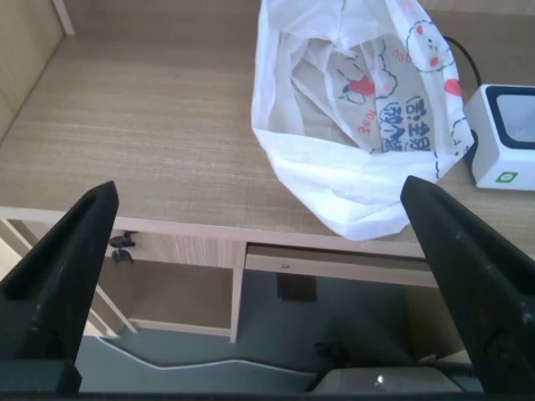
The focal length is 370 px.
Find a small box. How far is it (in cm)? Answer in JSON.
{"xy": [525, 156], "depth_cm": 39.6}
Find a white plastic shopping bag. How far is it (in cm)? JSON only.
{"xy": [359, 123], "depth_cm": 49.1}
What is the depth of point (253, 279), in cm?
112.9
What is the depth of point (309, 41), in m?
0.550
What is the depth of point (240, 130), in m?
0.482
